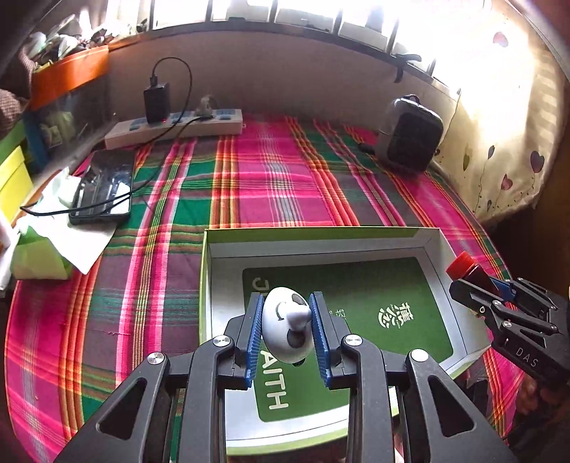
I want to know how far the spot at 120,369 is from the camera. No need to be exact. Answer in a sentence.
Its depth is about 4 inches.
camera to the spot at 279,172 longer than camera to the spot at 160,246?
yes
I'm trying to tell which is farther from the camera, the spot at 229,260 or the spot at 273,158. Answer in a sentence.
I think the spot at 273,158.
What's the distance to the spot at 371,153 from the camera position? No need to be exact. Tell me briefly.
Approximately 15 inches.
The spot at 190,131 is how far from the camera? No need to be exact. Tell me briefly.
Maybe 12 inches.
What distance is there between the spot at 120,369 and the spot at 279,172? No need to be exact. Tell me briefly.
Estimated: 11 inches.
